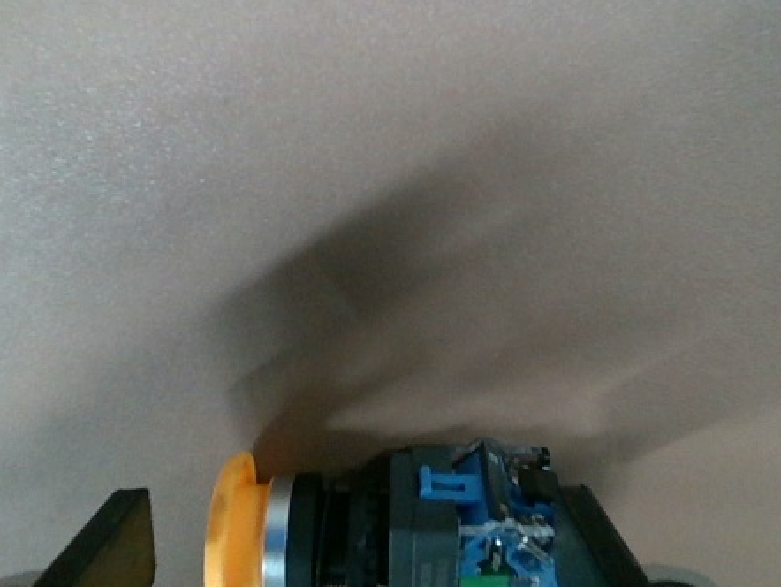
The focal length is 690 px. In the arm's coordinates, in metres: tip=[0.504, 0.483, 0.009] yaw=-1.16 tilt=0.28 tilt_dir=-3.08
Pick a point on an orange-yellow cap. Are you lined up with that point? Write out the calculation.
Orange-yellow cap: at (234, 543)
Where the gripper would land: (353, 499)
Error right in the image ≈ -0.023 m
Error up in the image ≈ 0.001 m
Image right, in the arm's axes = (cos(yaw), sin(yaw)) = (cos(-1.16), sin(-1.16)) = (0.399, -0.917)
Image up, in the arm's axes = (-sin(yaw), cos(yaw)) = (0.917, 0.399)
Move = error right × image right + error up × image up = -0.023 × (0.399, -0.917) + 0.001 × (0.917, 0.399) = (-0.008, 0.021) m
Goal = tip + move = (0.504, 0.483) + (-0.008, 0.021) = (0.496, 0.504) m
Length of the move = √((-0.008)² + 0.021²) = 0.022 m
Lined up (within 0.02 m)? 0.022 ≥ 0.02, so no
